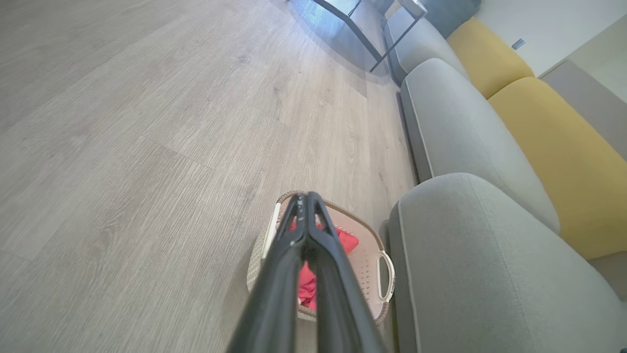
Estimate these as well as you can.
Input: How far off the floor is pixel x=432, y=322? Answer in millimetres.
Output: 158 mm.
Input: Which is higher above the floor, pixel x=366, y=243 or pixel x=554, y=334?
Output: Pixel x=554, y=334.
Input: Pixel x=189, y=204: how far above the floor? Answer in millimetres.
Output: 0 mm.
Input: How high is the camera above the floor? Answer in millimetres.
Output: 546 mm.
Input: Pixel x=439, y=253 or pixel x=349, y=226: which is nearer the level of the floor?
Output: Pixel x=349, y=226.
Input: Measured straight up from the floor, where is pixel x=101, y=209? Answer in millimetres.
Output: 0 mm.
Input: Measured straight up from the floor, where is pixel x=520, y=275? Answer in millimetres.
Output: 339 mm.
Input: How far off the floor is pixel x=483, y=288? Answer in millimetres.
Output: 280 mm.
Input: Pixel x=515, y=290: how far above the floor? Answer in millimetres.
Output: 326 mm.
